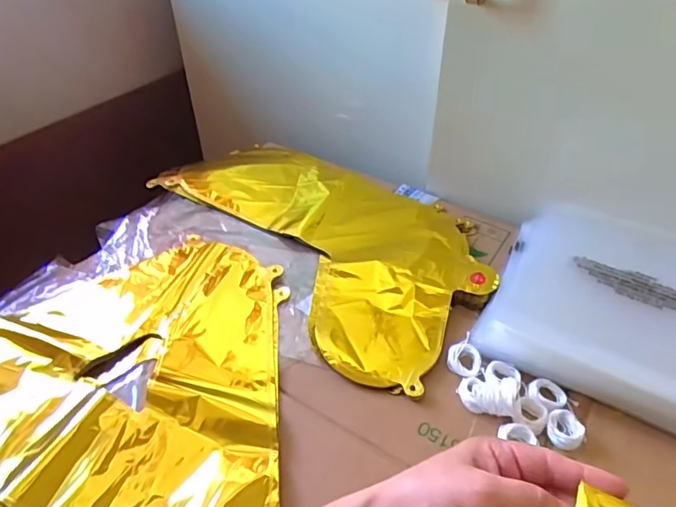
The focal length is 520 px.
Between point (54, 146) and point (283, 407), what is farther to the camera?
point (54, 146)

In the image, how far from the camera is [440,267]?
1.715 feet

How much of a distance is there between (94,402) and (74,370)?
4.3cm

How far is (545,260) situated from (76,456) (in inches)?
17.38

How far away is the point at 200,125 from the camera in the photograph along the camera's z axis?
98.0 centimetres

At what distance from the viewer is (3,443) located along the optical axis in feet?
1.32

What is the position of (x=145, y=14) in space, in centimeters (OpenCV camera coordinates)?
(-38.9, -48.3, 105.3)

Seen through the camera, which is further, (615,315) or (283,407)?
(615,315)

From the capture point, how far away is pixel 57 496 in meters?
0.36

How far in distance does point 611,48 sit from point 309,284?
0.48 metres

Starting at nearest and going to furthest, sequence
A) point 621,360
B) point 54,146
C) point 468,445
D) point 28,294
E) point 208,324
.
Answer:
1. point 468,445
2. point 621,360
3. point 208,324
4. point 28,294
5. point 54,146

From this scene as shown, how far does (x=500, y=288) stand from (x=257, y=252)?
256 millimetres

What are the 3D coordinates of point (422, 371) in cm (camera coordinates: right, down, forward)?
(7.1, 9.9, 43.8)

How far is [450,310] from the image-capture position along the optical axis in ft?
1.60

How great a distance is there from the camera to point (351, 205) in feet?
2.01

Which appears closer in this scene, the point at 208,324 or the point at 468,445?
the point at 468,445

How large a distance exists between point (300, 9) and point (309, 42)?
52 millimetres

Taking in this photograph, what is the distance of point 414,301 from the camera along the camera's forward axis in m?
0.49

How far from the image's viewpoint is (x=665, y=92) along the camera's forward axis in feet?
2.11

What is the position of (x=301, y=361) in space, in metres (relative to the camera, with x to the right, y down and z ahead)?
(-0.031, 0.093, 0.450)

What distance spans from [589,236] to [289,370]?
33.4 cm

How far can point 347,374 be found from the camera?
0.44 m

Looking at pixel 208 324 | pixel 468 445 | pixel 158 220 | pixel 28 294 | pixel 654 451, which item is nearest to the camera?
pixel 468 445
